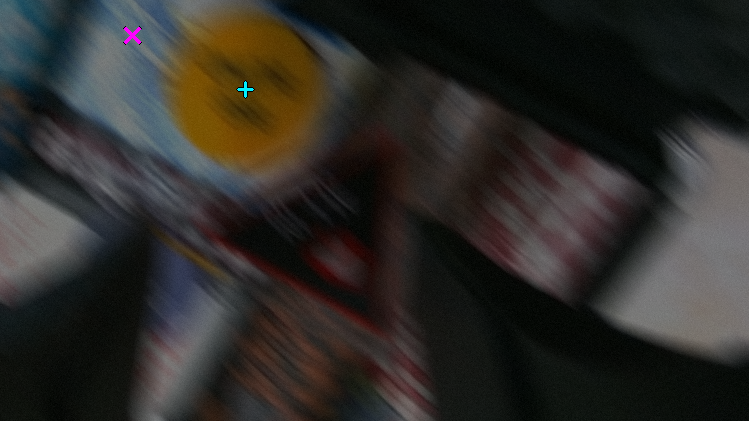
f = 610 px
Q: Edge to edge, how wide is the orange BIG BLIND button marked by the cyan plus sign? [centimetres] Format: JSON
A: {"estimate_cm": 5.1}
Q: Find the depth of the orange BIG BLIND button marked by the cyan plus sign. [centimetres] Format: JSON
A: {"estimate_cm": 19.2}
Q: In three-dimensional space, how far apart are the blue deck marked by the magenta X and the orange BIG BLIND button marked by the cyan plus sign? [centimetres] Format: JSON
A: {"estimate_cm": 4.4}
